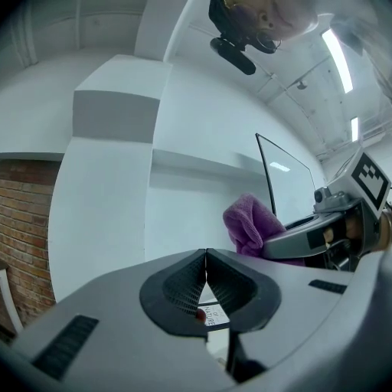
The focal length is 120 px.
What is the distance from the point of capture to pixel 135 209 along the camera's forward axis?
0.419 metres

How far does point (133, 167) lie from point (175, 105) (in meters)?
0.560

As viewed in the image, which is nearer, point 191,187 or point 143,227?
point 143,227

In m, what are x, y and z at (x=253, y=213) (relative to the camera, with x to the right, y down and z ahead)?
(0.066, 0.020, 0.122)

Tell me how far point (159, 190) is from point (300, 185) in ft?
4.018

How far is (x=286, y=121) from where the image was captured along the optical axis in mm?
1878

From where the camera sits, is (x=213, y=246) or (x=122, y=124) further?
(x=213, y=246)

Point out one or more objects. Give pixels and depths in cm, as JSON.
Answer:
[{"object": "cloth", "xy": [251, 224], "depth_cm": 11.3}]

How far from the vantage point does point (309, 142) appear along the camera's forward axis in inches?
90.88

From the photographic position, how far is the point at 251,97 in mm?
1338

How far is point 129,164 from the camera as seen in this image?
0.446 metres

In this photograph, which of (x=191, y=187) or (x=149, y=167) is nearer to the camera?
(x=149, y=167)

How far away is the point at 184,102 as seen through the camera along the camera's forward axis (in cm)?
71.6

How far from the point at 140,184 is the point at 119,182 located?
3.28 inches

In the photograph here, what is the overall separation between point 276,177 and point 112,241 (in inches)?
37.63

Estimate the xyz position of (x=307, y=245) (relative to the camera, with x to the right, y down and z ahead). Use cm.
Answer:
(10.7, 4.9, 7.8)

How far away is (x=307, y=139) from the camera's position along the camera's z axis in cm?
219.6

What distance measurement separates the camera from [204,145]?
672 mm
